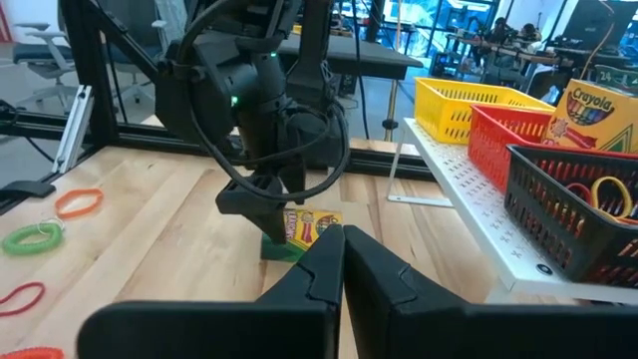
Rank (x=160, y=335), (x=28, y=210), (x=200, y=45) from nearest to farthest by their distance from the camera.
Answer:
(x=160, y=335) < (x=200, y=45) < (x=28, y=210)

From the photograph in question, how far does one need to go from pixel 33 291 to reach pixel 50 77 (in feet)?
10.160

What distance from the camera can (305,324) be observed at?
0.034 m

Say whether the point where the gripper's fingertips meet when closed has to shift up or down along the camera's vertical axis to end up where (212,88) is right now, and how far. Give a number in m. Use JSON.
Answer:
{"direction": "up", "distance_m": 0.084}

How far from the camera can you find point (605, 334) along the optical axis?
0.034m

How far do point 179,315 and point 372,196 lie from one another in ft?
1.689

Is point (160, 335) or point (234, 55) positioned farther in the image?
point (234, 55)

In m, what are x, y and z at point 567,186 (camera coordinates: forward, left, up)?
(0.260, -0.205, -0.004)

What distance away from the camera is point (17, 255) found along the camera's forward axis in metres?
0.342

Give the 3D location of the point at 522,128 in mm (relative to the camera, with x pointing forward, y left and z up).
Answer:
(352, -227, 59)

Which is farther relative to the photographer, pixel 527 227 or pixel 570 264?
pixel 527 227

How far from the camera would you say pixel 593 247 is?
17.8 cm

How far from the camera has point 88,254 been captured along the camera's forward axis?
355 mm

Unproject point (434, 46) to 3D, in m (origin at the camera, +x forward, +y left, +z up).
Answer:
(3.817, -1.401, 1.612)

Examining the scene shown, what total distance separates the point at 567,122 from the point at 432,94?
144mm

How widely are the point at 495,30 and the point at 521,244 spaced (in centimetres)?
427.6

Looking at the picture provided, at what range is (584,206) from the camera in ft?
0.584

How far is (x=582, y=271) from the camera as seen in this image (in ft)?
0.623

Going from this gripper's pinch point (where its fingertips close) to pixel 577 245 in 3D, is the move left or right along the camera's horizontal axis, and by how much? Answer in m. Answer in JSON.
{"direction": "right", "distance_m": 0.142}

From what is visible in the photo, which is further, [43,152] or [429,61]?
[429,61]

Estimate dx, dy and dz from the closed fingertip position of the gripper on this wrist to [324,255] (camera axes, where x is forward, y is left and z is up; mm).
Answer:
(-30, 9, 0)

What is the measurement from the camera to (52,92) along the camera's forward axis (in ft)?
8.095

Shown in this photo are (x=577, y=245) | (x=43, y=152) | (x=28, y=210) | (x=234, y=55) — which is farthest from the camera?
(x=43, y=152)

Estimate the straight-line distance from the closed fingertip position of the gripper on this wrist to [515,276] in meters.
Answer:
0.153

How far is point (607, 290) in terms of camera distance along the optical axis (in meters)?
0.198

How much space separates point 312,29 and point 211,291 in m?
0.384

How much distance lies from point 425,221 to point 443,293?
45.2 centimetres
